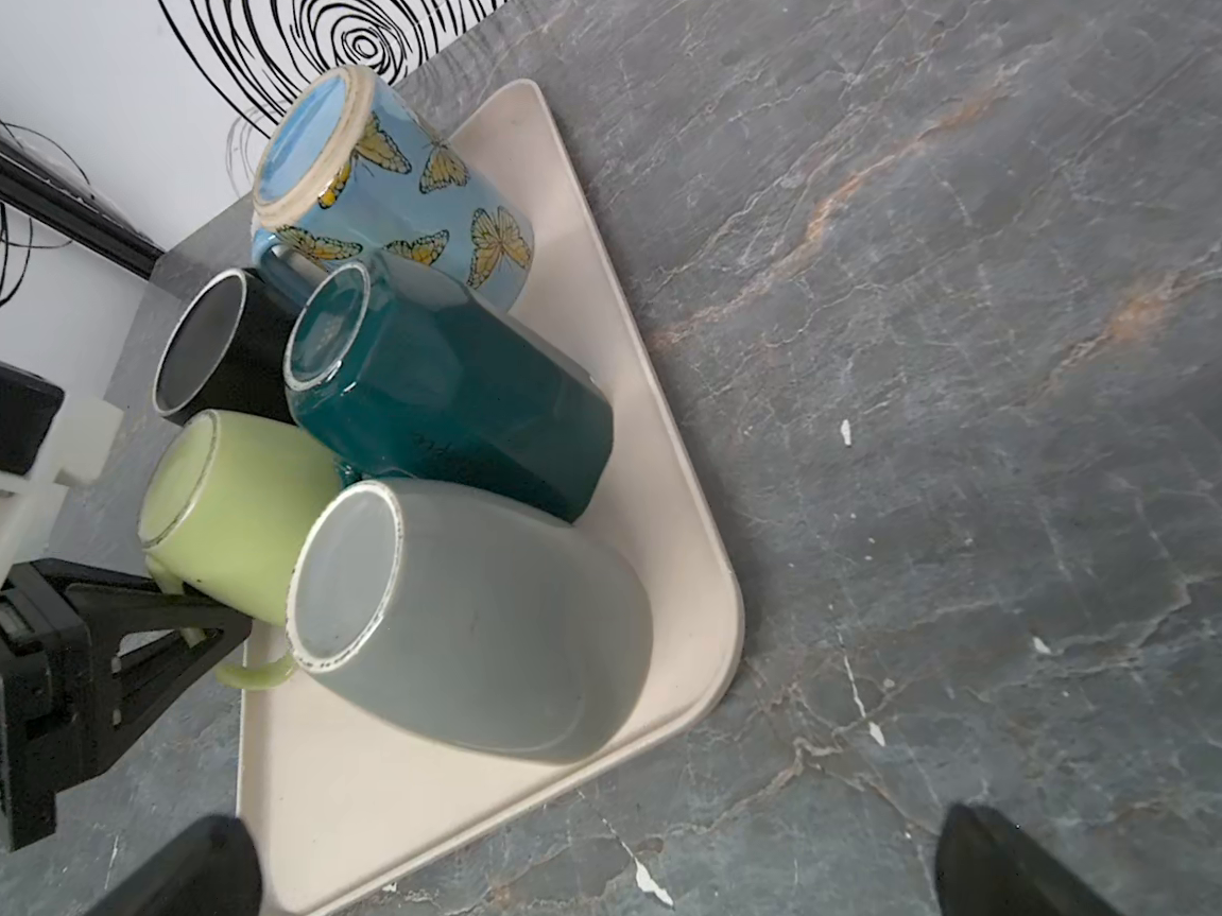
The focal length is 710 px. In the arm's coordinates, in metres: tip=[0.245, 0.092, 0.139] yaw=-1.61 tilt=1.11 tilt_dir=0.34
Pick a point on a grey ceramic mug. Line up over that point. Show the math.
Grey ceramic mug: pixel (481, 620)
Where the gripper would land: (889, 854)
Offset right in the picture ≈ -0.078 m
Offset up in the picture ≈ 0.055 m
Picture right, in the arm's axes = (cos(yaw), sin(yaw)) = (cos(-1.61), sin(-1.61)) = (-0.039, -0.999)
Picture up, in the arm's axes = (-sin(yaw), cos(yaw)) = (0.999, -0.039)
Move = offset right × picture right + offset up × picture up = -0.078 × (-0.039, -0.999) + 0.055 × (0.999, -0.039) = (0.058, 0.076) m
Goal = tip + move = (0.245, 0.092) + (0.058, 0.076) = (0.303, 0.168) m
Length of the move = √(0.058² + 0.076²) = 0.096 m
Lined up before the move (within 0.02 m)? 0.096 ≥ 0.02, so no
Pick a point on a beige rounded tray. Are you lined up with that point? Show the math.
Beige rounded tray: pixel (391, 800)
Where the gripper would land: (889, 854)
Offset right in the picture ≈ -0.199 m
Offset up in the picture ≈ 0.022 m
Picture right, in the arm's axes = (cos(yaw), sin(yaw)) = (cos(-1.61), sin(-1.61)) = (-0.039, -0.999)
Picture up, in the arm's axes = (-sin(yaw), cos(yaw)) = (0.999, -0.039)
Move = offset right × picture right + offset up × picture up = -0.199 × (-0.039, -0.999) + 0.022 × (0.999, -0.039) = (0.030, 0.198) m
Goal = tip + move = (0.245, 0.092) + (0.030, 0.198) = (0.275, 0.290) m
Length of the move = √(0.030² + 0.198²) = 0.200 m
Lined up (within 0.02 m)? 0.200 ≥ 0.02, so no
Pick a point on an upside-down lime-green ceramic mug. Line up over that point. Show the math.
Upside-down lime-green ceramic mug: pixel (226, 503)
Where the gripper would land: (889, 854)
Offset right in the picture ≈ -0.205 m
Offset up in the picture ≈ 0.117 m
Picture right, in the arm's axes = (cos(yaw), sin(yaw)) = (cos(-1.61), sin(-1.61)) = (-0.039, -0.999)
Picture up, in the arm's axes = (-sin(yaw), cos(yaw)) = (0.999, -0.039)
Move = offset right × picture right + offset up × picture up = -0.205 × (-0.039, -0.999) + 0.117 × (0.999, -0.039) = (0.125, 0.200) m
Goal = tip + move = (0.245, 0.092) + (0.125, 0.200) = (0.370, 0.292) m
Length of the move = √(0.125² + 0.200²) = 0.236 m
Lined up before the move (within 0.02 m)? 0.236 ≥ 0.02, so no
